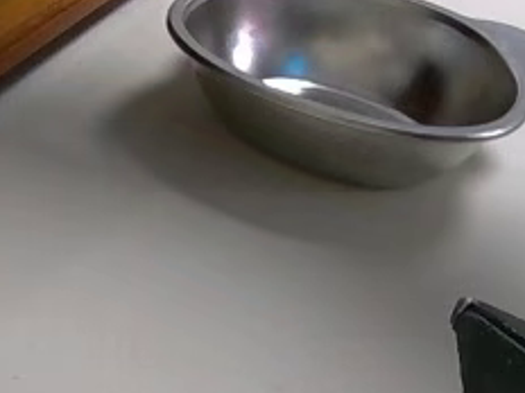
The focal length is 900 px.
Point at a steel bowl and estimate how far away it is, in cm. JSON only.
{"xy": [351, 80], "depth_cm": 41.1}
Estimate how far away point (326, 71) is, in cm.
41.2
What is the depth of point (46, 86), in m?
0.389
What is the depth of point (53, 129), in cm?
36.4
